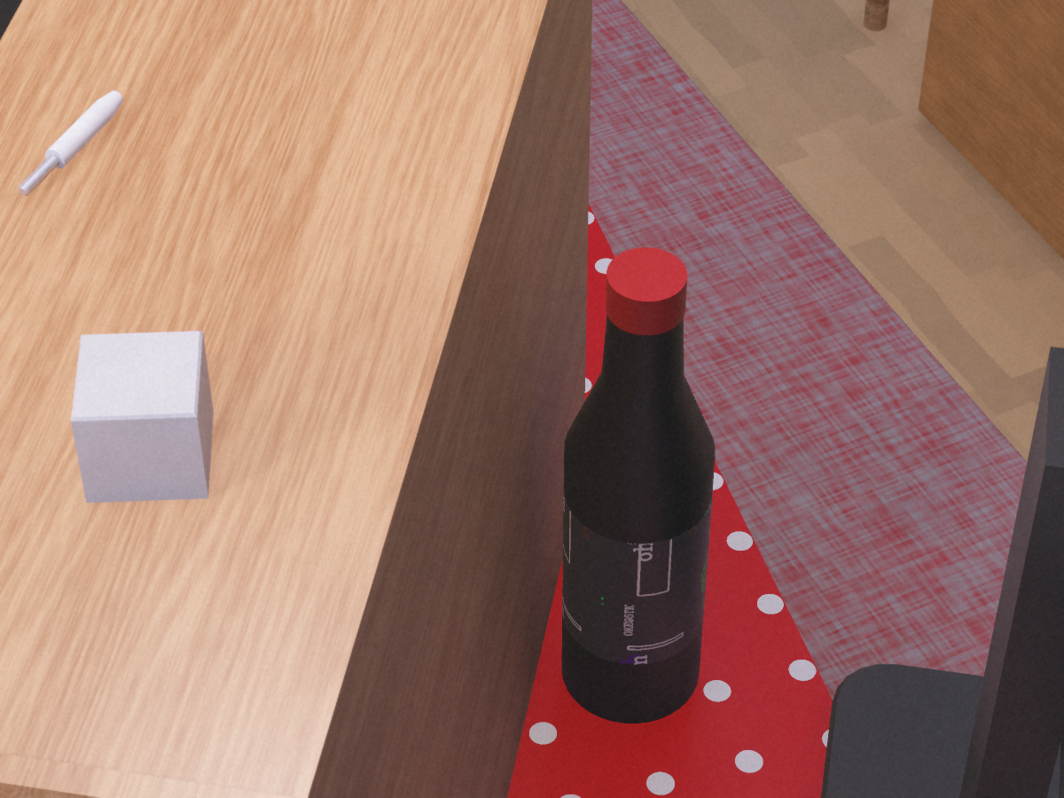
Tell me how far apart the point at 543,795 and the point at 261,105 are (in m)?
0.353

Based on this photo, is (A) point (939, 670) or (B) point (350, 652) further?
(A) point (939, 670)

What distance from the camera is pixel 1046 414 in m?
0.797

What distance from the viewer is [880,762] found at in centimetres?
103.0

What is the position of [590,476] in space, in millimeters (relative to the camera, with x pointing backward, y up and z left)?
(-964, -30, -23)

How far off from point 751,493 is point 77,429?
1.773 feet

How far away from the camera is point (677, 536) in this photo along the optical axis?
0.979m

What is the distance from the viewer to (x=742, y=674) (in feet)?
3.531

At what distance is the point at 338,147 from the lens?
797 mm

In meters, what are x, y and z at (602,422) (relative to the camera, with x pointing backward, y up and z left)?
(-0.953, -0.009, -0.027)

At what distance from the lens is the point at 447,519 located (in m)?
0.779

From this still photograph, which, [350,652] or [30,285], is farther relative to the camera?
[30,285]

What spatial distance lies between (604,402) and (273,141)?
0.675ft

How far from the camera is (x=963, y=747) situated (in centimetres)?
103.5

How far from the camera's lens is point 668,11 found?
118.21 inches

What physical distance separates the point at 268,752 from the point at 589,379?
0.596 metres

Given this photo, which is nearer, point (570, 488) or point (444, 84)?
point (444, 84)
